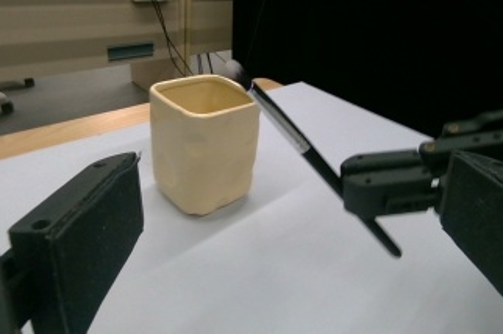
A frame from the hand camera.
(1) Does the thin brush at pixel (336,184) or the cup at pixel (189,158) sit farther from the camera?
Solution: The cup, it's more distant.
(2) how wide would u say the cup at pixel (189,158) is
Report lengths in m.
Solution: Probably around 0.096m.
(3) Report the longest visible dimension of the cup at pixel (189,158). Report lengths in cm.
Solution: 13.6cm, roughly.
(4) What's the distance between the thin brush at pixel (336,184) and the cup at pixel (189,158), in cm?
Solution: I get 14.3cm.
